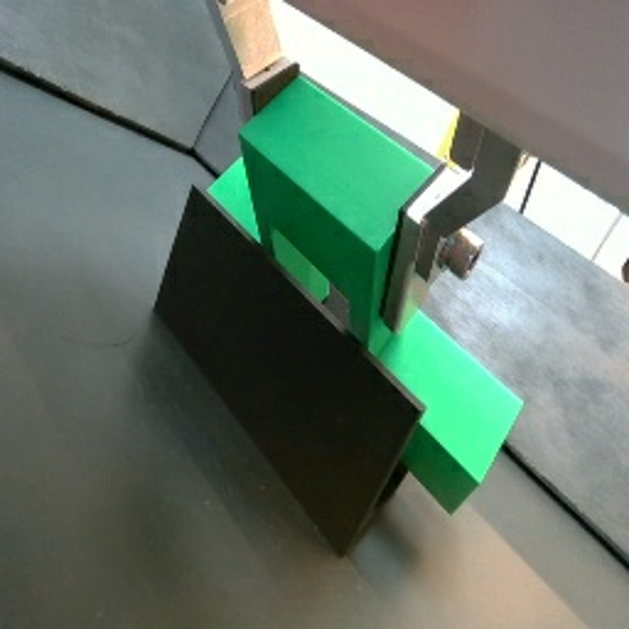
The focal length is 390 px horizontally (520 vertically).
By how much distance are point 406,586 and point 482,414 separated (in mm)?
55

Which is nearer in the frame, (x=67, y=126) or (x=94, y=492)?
(x=94, y=492)

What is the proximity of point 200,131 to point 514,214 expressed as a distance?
1.297ft

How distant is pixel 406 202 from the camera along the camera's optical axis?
0.343ft

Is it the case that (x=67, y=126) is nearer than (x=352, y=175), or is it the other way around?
(x=352, y=175)

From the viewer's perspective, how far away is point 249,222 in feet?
0.64

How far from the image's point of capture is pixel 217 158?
48.9cm

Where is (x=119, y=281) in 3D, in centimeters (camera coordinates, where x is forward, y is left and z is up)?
(18.3, 9.0, 1.3)

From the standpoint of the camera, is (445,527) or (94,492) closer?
(94,492)

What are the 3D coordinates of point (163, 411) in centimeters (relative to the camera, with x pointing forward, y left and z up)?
(13.6, 5.1, -2.5)

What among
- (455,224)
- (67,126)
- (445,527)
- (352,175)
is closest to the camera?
(455,224)

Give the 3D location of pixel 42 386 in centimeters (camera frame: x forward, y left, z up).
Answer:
(11.5, 8.0, -1.6)

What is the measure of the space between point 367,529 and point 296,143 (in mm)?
111

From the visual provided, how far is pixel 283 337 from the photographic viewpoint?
144 millimetres

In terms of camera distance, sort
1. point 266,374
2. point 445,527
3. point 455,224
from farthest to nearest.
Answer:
point 445,527
point 266,374
point 455,224

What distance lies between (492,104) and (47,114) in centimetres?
35.6

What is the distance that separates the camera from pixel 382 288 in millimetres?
123

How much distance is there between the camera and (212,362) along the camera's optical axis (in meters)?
0.16

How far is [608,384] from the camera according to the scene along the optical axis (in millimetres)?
330

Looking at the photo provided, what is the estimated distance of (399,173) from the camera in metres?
0.12

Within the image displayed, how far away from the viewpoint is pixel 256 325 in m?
0.15

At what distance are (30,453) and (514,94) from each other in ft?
0.40

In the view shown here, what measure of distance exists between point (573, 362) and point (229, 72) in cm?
51.2
